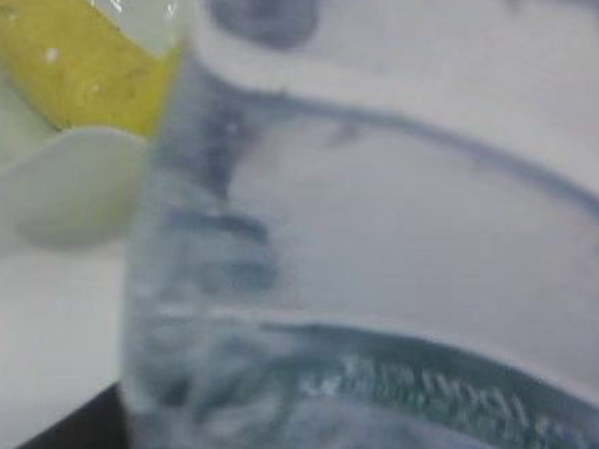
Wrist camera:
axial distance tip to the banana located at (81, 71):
12.1 cm
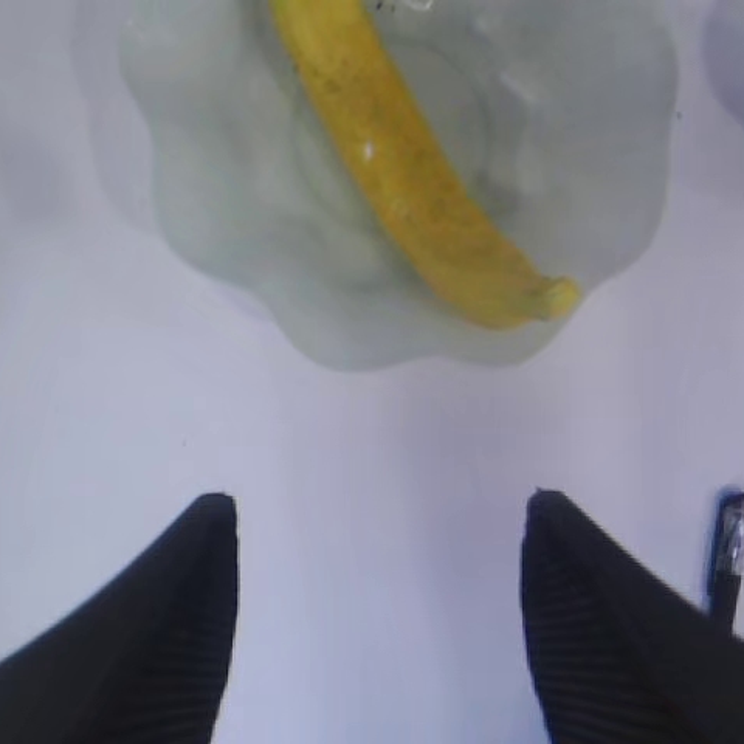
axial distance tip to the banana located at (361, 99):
22.6 cm
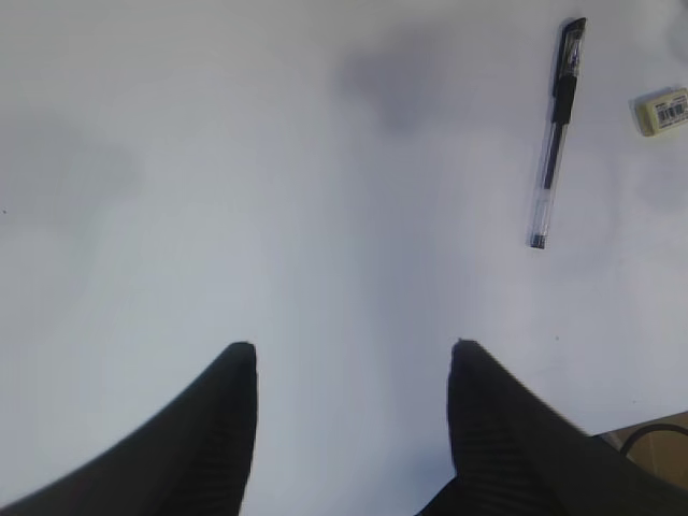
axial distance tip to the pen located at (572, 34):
27.0 cm
